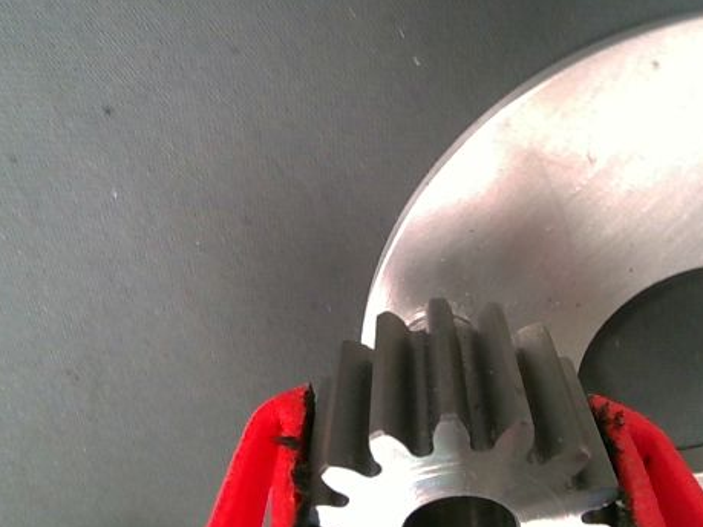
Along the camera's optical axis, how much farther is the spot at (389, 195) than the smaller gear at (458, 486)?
Depth difference is 3.6 centimetres.
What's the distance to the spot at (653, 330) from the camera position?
Roughly 11.7 centimetres.
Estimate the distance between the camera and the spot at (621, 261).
Somewhere near 10.8 centimetres.
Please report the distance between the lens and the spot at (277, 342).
The spot at (277, 342) sits about 12.4 centimetres away.
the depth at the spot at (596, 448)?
I'd say 7.5 centimetres.
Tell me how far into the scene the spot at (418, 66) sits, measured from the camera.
10.0 centimetres, roughly.
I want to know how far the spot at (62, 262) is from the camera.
Roughly 11.8 centimetres.
